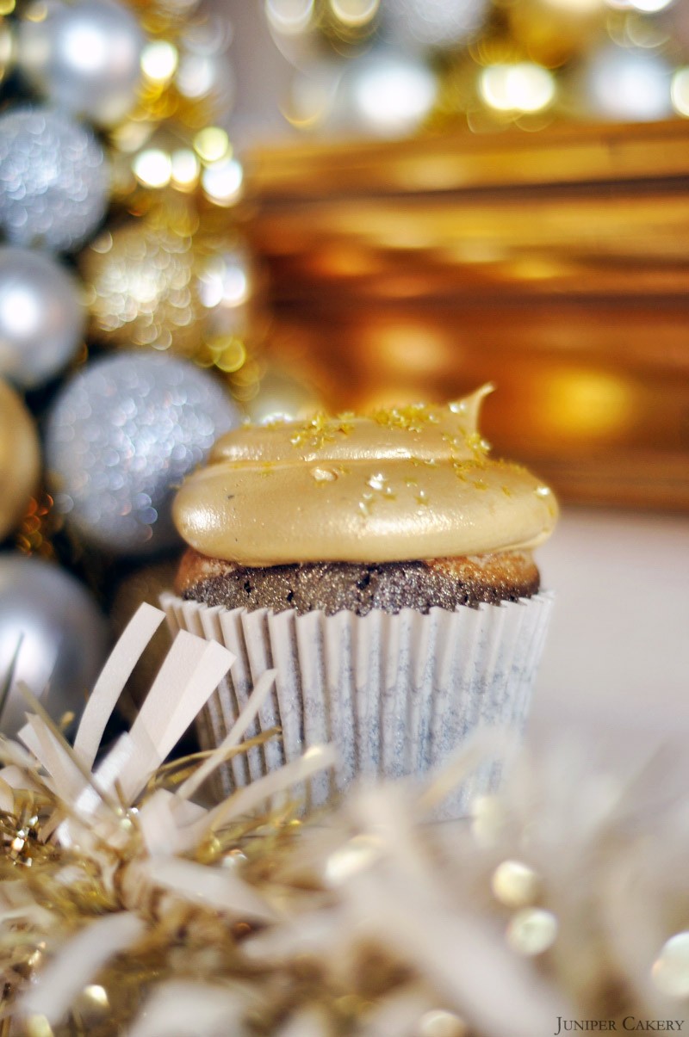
1. How wide do my fingers need to spread to hold the silver glitter ball ornament at (131, 446) in centimetres? A rough figure will do. Just the number.
4
2. Let's figure out how wide the gold bauble at (166, 289) is. Use centimetres. A rough figure will do. Just the number.
4
3. Does the cupcake stretch wider than 3 centimeters? Write 1 for yes and 0 for no.
1
4. Which sits in front relative to the camera, the silver glitter ball ornament at (131, 446) or the cupcake?
cupcake
5. How far does the cupcake liner at (373, 686) sit from the caramel frosting swirl at (363, 491) in centimetres? A rough figure will do. Just the number.
4
6. What's the real length of the caramel frosting swirl, longest dimension in centimetres? A rough figure will do. Just the number.
7
7. Which sits in front relative to the camera, the gold bauble at (166, 289) or the cupcake liner?
cupcake liner
